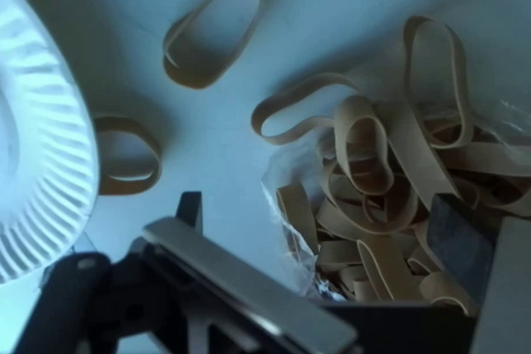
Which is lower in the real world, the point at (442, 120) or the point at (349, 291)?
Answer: The point at (442, 120) is lower.
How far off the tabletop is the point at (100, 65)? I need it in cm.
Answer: It's 0.0 cm up.
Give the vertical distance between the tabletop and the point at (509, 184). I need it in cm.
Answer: It's 3.3 cm up.
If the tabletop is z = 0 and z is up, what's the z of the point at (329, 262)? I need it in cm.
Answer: Its height is 3.1 cm.
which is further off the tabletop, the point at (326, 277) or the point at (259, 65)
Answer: It's the point at (326, 277).
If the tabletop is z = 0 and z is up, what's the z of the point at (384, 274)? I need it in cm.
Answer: Its height is 5.3 cm.
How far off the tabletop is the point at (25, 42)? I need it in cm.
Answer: It's 1.5 cm up.
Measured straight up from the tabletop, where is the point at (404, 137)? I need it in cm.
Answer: It's 2.8 cm up.
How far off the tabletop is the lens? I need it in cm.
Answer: The camera is at 16.8 cm.
